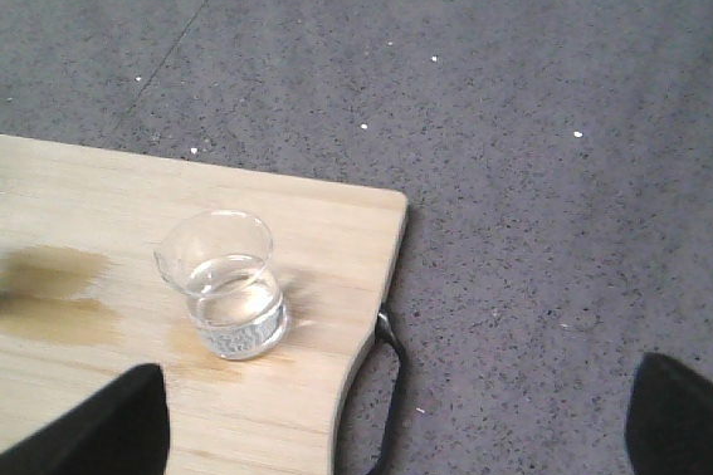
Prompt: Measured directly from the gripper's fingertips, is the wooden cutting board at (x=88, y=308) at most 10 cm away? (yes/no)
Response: No.

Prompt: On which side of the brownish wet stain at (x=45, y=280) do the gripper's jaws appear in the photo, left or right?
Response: Right.

